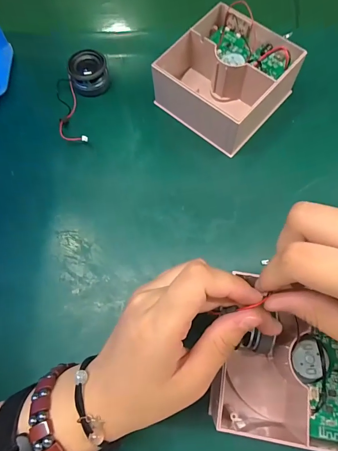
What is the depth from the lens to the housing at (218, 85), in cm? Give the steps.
Edge pixels: (258, 22), (185, 126)
Physical size across the view ≈ 12.3 cm
Size in pixels = √((258 - 185)² + (126 - 22)²) = 127 px
Focal length ≈ 310 px
Depth = focal length × physical size / size in pixels = 310 × 12.3 / 127 = 30.0 cm
